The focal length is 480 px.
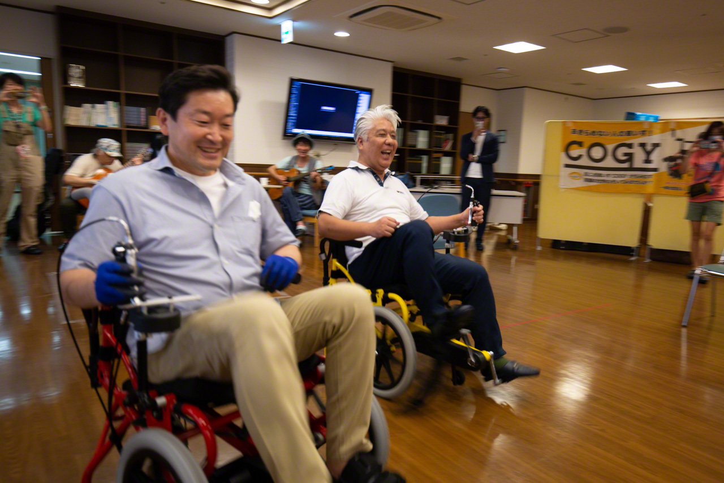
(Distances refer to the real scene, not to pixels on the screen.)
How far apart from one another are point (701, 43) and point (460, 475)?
6840 mm

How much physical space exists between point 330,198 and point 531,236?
5.61 m

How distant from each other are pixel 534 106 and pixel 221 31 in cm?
626

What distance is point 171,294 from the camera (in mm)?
1131

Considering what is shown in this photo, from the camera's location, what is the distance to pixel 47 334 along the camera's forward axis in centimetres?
251

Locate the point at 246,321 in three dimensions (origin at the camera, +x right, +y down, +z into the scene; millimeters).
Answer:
(-229, 160, 957)

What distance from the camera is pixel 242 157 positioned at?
641 cm

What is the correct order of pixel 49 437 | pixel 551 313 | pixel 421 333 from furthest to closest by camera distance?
1. pixel 551 313
2. pixel 421 333
3. pixel 49 437

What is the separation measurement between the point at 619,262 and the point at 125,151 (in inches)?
232

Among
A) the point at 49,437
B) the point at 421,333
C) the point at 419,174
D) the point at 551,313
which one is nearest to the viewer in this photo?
the point at 49,437

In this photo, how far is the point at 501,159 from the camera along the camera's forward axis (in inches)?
391

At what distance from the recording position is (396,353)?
7.71 feet

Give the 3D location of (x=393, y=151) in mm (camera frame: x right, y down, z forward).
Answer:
(146, -417, 2227)

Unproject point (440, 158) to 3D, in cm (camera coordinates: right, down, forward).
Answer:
(148, -155, 900)

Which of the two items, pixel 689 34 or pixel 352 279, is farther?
pixel 689 34

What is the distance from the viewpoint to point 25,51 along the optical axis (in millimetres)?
5371

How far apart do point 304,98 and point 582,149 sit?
12.0 ft

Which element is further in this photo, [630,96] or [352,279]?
[630,96]

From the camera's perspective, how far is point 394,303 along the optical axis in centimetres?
313

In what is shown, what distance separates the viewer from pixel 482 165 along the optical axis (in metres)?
5.47

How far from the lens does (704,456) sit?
161 cm

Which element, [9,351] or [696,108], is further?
[696,108]

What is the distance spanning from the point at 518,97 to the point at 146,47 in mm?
6786
